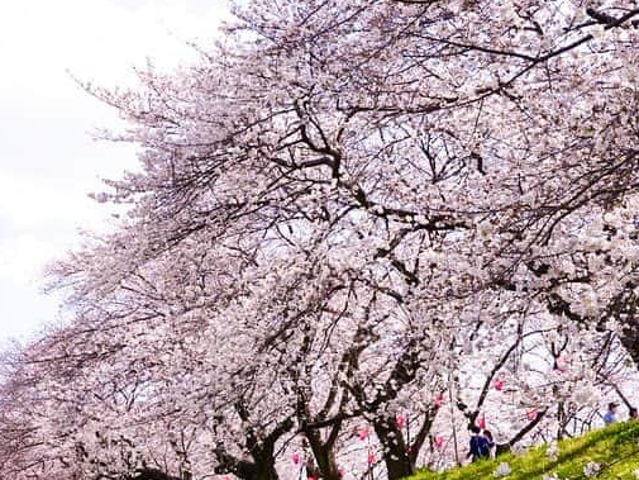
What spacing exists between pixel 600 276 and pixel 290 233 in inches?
392

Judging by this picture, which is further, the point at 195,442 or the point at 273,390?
the point at 195,442

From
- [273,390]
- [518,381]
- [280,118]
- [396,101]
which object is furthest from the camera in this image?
[273,390]

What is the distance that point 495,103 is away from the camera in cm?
1016

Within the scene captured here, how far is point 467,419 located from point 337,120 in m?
5.98

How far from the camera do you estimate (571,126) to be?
8250mm

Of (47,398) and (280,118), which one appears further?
(47,398)

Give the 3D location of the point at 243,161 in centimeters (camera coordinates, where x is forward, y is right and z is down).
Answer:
(1225, -108, -112)

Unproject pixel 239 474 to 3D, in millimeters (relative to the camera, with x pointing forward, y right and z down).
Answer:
(23846, -2161, 6339)

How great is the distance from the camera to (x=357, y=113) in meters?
10.1

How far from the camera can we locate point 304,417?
17.2 m

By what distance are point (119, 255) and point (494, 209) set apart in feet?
25.8

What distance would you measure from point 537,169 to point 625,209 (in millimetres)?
2838

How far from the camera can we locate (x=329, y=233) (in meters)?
13.6

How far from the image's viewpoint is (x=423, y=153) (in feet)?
52.1

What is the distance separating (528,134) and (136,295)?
15398 mm

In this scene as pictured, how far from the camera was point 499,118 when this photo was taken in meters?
10.3

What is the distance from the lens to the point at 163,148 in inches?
528

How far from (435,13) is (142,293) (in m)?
15.9

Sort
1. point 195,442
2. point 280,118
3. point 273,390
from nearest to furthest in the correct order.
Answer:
point 280,118 → point 273,390 → point 195,442

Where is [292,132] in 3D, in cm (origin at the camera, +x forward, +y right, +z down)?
(1230, -38, -154)

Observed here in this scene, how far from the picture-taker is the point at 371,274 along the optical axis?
13.4 meters

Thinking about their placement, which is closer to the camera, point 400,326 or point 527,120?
point 527,120
